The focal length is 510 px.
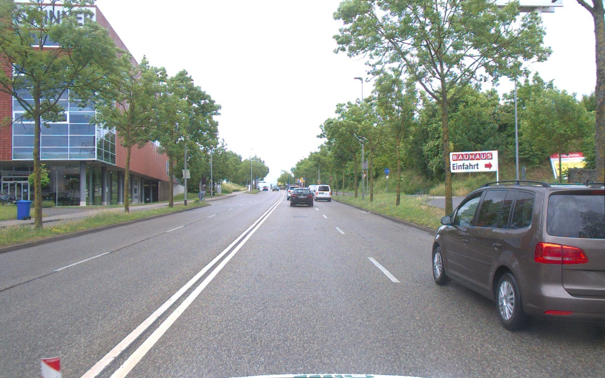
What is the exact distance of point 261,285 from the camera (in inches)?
313

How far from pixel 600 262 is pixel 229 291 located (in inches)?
193

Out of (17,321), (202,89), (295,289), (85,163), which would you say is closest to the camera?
(17,321)

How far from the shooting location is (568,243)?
15.7 feet

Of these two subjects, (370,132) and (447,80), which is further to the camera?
(370,132)

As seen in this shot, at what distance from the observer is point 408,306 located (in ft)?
22.3

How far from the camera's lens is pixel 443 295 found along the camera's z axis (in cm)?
739

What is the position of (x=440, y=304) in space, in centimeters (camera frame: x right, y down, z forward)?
(181, 153, 691)

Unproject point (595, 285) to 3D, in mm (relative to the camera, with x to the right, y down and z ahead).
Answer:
(2520, 830, 4446)

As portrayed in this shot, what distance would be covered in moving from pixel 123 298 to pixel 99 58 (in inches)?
551

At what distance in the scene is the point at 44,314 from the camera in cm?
648

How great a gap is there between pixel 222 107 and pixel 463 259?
35.0m

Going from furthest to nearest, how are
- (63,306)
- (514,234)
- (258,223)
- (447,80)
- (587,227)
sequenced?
(258,223), (447,80), (63,306), (514,234), (587,227)

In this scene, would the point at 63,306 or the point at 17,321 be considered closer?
the point at 17,321

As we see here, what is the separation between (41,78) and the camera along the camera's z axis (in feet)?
54.1

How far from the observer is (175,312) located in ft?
20.7

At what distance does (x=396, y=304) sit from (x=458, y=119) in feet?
145

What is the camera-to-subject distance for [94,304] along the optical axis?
692cm

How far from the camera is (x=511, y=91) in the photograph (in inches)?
2018

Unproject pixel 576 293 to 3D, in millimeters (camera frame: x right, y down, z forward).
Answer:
(2453, 937, 4637)

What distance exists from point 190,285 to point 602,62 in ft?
28.0

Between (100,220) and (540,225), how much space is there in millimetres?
22071

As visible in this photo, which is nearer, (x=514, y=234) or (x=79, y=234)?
(x=514, y=234)
